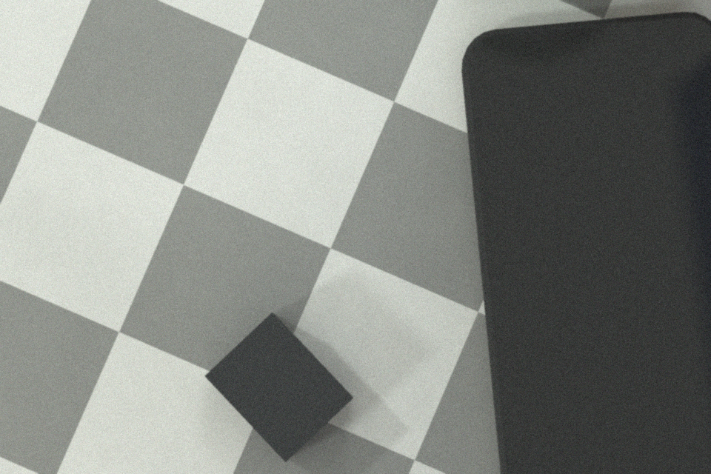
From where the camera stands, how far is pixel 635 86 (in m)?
0.583

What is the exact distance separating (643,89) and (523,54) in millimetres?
35

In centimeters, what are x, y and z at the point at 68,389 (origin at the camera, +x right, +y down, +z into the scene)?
(-8.2, 4.4, 58.6)

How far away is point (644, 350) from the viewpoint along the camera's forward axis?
579mm

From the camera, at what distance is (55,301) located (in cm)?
58.8

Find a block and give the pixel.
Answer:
(278, 386)

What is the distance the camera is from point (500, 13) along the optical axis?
0.593 m

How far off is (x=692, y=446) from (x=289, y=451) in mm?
113

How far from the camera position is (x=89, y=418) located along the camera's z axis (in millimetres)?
586

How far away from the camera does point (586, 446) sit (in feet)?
1.894

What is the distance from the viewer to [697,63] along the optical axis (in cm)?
58.4

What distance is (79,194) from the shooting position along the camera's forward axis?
1.934 feet

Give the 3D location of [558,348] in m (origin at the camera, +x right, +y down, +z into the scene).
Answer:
(0.057, 0.031, 0.579)

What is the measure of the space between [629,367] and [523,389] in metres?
0.030

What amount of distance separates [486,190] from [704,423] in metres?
0.089
